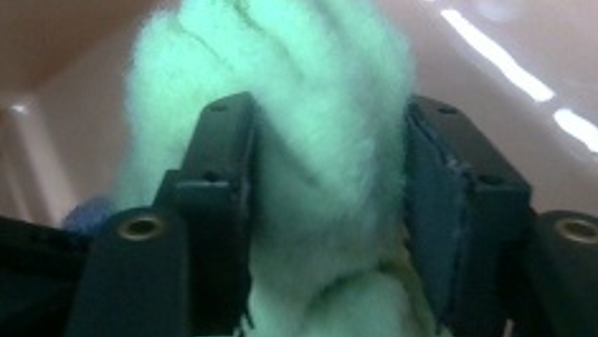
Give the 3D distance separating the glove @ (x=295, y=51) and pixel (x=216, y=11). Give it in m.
Close to 0.02 metres.

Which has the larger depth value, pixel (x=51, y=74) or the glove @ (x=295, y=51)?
Pixel (x=51, y=74) is deeper.

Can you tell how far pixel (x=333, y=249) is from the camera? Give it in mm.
That's 98 millimetres.

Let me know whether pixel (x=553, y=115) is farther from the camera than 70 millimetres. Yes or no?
Yes

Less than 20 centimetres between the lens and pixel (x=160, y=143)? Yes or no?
Yes

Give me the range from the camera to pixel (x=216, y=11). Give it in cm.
Looks like 11 centimetres.

